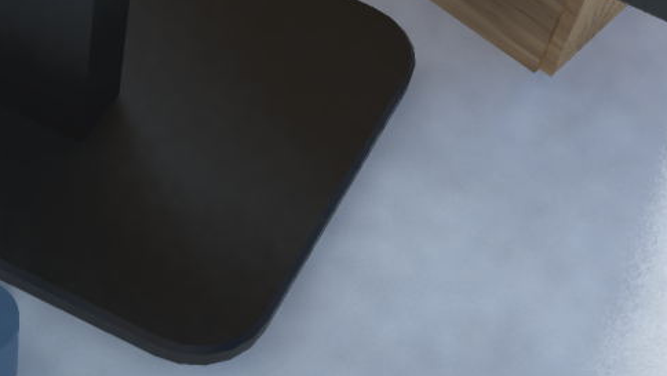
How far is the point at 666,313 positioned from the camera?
1.690ft

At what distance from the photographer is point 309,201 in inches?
19.84

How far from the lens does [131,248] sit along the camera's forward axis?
0.480 meters

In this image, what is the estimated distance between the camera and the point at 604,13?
1.904 ft

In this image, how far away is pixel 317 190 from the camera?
0.507 meters

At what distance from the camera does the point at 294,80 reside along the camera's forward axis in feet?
1.757
